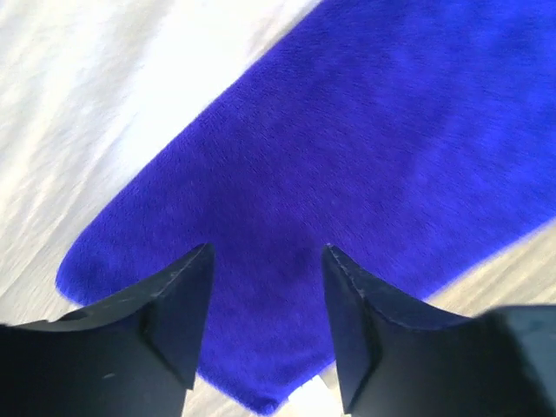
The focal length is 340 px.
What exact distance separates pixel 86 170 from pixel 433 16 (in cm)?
15.8

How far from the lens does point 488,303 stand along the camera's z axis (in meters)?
0.191

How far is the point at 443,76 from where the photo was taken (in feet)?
0.445

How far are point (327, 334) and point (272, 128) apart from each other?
0.386 ft

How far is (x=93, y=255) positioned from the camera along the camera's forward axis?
0.169 m

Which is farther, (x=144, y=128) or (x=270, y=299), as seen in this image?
(x=270, y=299)

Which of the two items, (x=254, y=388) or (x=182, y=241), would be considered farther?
(x=254, y=388)

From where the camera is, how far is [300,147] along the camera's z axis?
14.7 centimetres

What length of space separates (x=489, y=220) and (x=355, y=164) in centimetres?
7.4

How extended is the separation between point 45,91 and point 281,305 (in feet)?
0.479

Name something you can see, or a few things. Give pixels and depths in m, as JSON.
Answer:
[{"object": "towel", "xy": [347, 156], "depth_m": 0.149}]

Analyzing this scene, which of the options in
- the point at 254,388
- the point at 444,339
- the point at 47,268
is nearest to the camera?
the point at 444,339

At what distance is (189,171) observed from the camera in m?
0.152

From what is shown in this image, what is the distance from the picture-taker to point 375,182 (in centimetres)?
15.4

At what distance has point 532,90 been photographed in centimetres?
13.8

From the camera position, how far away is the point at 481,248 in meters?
0.172

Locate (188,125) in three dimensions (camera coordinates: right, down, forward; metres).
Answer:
(-0.039, -0.037, 0.144)

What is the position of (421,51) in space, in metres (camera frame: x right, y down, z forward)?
(0.055, -0.063, 0.132)
